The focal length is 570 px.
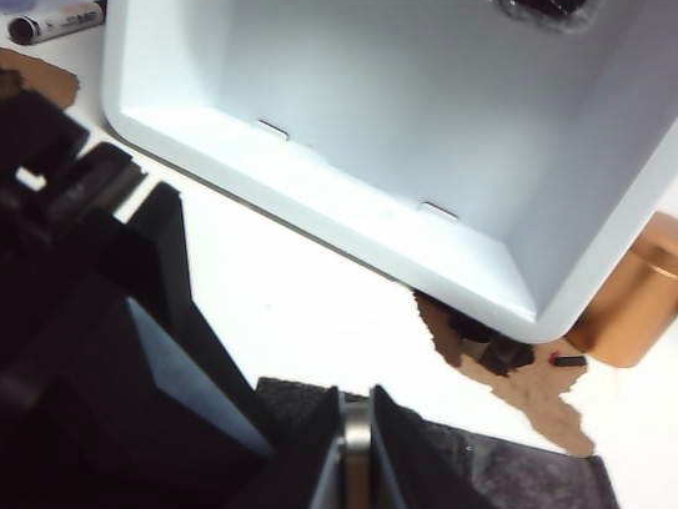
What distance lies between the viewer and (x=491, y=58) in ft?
0.762

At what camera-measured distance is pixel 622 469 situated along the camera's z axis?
221 millimetres

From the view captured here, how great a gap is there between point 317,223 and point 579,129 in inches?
4.70

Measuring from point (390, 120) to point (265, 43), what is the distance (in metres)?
0.070

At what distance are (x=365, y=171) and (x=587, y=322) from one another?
126mm

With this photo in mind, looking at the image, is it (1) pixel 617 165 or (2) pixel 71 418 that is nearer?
(2) pixel 71 418

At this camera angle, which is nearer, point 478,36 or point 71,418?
point 71,418

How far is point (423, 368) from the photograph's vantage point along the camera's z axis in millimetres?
224

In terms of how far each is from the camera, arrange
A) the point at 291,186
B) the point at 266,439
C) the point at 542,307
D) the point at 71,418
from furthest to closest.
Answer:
the point at 291,186
the point at 542,307
the point at 266,439
the point at 71,418

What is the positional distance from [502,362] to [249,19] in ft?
0.635

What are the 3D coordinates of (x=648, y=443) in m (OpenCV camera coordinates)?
(0.129, 0.079, 0.237)

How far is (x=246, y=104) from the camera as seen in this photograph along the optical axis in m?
0.293

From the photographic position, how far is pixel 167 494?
3.65 inches

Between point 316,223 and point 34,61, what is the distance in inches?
8.37

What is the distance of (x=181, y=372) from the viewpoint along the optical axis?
95 millimetres

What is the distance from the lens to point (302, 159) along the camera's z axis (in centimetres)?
29.3

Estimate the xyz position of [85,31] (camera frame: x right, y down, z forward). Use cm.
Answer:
(-18.3, -16.1, 41.5)

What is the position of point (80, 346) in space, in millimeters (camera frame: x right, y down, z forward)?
(-34, 12, 76)

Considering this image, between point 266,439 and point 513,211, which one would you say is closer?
point 266,439

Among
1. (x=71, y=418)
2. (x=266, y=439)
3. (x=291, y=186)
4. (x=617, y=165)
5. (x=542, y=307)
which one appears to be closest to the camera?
(x=71, y=418)

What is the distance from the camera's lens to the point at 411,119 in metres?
0.259

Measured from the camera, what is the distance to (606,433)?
234mm
